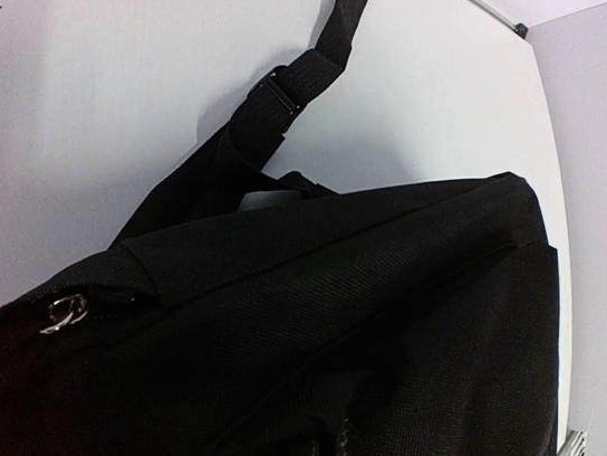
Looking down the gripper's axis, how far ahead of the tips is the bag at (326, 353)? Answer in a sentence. Along where the gripper points, the separation between its tips and the bag at (326, 353) is 2.5 cm.
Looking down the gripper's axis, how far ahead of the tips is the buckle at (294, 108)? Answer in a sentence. Along where the gripper points, the separation between its tips and the buckle at (294, 108) is 16.6 cm.
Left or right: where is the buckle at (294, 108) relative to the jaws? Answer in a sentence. To bring the tool in line with the buckle at (294, 108), nudge it left.
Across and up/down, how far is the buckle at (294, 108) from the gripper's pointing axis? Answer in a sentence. In the gripper's own frame, pointing the fingers straight at the buckle at (294, 108) calls for a shift of 2.3 cm to the left and 6.5 cm up.
